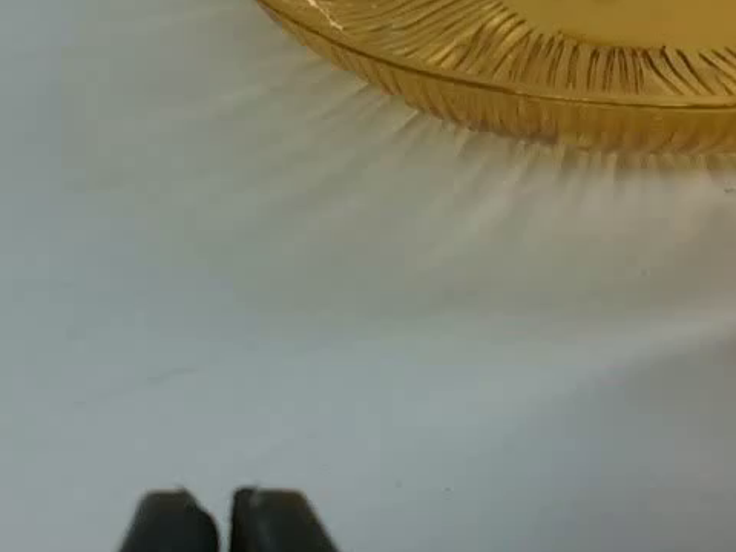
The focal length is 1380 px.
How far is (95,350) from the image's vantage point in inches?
12.06

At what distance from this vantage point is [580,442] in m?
0.28

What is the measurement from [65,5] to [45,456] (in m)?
0.18

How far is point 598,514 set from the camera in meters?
0.26

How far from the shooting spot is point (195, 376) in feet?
0.98

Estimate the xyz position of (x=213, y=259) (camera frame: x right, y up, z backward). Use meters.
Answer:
(-0.036, 0.004, -0.324)

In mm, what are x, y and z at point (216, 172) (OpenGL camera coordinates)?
(-38, 26, -348)

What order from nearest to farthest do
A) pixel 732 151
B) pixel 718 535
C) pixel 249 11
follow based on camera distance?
pixel 718 535
pixel 732 151
pixel 249 11

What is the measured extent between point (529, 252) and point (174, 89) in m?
0.12

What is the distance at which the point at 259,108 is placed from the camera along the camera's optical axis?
0.37 m

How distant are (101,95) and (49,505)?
142 mm

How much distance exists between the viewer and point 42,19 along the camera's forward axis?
0.41 metres

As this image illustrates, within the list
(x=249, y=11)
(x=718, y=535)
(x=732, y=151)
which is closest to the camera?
(x=718, y=535)

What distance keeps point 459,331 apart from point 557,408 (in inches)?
1.13

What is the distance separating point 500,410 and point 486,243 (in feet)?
0.17

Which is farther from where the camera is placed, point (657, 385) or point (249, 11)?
point (249, 11)

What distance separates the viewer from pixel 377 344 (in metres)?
0.30

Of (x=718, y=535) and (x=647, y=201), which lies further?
(x=647, y=201)

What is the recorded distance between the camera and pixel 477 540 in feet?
0.85

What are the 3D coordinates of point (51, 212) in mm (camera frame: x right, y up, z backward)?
(-80, 16, -344)

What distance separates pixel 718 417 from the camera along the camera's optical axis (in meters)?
0.28

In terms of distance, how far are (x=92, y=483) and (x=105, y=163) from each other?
107 mm
